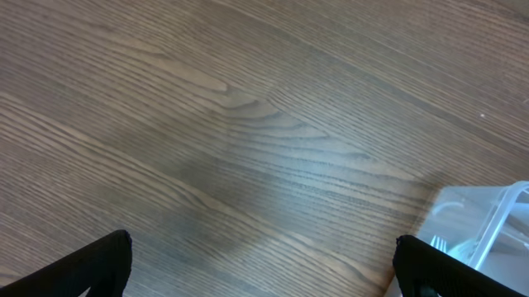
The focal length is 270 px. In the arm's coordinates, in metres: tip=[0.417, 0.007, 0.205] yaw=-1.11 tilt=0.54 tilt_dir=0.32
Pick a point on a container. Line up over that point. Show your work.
Container: pixel (478, 215)
Going straight down, the gripper lands at: (248, 194)
Offset right in the picture ≈ 0.208 m
Offset up in the picture ≈ -0.013 m
Picture right, in the arm's axes = (cos(yaw), sin(yaw)) = (cos(-1.11), sin(-1.11)) = (0.445, -0.896)
Picture up, in the arm's axes = (-sin(yaw), cos(yaw)) = (0.896, 0.445)
Move = offset right × picture right + offset up × picture up = 0.208 × (0.445, -0.896) + (-0.013) × (0.896, 0.445) = (0.081, -0.192) m
New position = tip + move = (0.417, 0.007) + (0.081, -0.192) = (0.498, -0.185) m
Distance to move = √(0.081² + (-0.192)²) = 0.208 m
Lined up already (within 0.02 m)? 0.208 ≥ 0.02, so no
